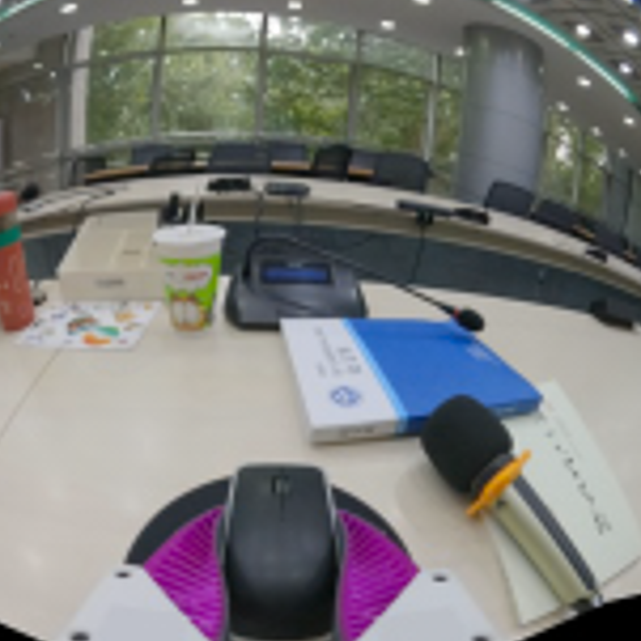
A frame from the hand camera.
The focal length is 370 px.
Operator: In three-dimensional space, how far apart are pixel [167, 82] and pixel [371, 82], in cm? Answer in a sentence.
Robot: The direct distance between pixel [167, 82] and pixel [371, 82] works out to 282.7cm.
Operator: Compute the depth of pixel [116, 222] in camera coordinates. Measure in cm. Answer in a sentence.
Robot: Seen from the camera, pixel [116, 222] lies at a depth of 60.5cm.
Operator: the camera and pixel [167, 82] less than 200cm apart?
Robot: no
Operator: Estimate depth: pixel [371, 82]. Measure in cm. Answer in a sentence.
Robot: From the viewpoint of this photo, pixel [371, 82] is 454.2cm away.
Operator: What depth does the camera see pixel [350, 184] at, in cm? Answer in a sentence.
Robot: Measured from the camera, pixel [350, 184] is 229.9cm away.
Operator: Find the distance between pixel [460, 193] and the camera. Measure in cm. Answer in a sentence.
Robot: In this image, the depth of pixel [460, 193] is roughly 391.1cm.
